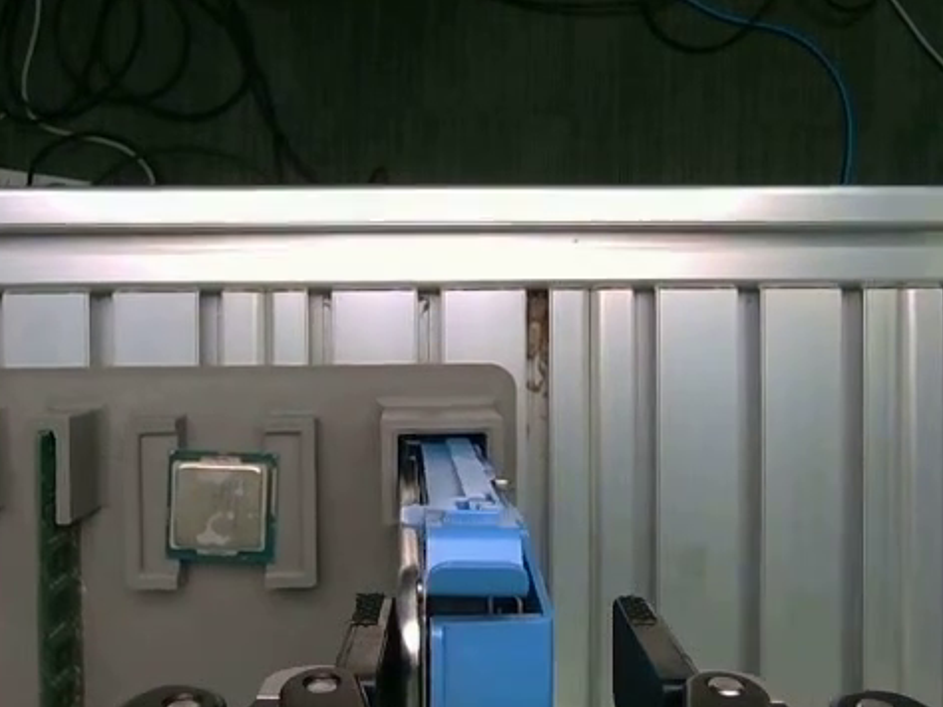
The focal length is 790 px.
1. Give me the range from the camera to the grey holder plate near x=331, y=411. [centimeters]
About 27.9 centimeters
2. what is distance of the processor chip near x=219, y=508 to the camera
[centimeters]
About 26.7 centimeters
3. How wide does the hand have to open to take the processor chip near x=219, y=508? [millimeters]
About 37 millimeters
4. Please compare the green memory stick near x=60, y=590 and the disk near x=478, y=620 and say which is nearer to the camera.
The disk
